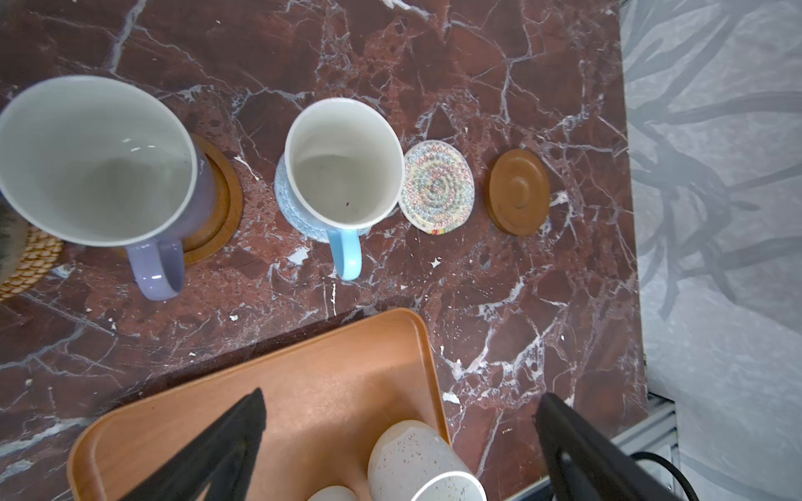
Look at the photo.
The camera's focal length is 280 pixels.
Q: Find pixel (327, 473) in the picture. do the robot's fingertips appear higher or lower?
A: The robot's fingertips are higher in the picture.
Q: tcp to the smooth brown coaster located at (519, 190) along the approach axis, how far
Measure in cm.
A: Close to 31.4 cm.
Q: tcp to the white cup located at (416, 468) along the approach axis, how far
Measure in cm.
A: Close to 7.5 cm.
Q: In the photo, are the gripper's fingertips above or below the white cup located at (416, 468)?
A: The gripper's fingertips appear above the white cup located at (416, 468) in the photo.
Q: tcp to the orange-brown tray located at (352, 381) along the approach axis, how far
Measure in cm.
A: Close to 14.8 cm.
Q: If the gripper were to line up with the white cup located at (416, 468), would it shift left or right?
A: I'd say right.
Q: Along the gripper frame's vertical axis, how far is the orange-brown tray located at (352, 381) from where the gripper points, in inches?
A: It's 6.4 in down.
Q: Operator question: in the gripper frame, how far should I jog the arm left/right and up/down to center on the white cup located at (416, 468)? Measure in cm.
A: You'd move 1.6 cm to the right and 17.7 cm down.
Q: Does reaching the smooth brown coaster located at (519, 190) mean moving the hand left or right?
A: Hmm, right.
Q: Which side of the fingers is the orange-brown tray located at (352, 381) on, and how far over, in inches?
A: It comes to 1.9 in to the left.
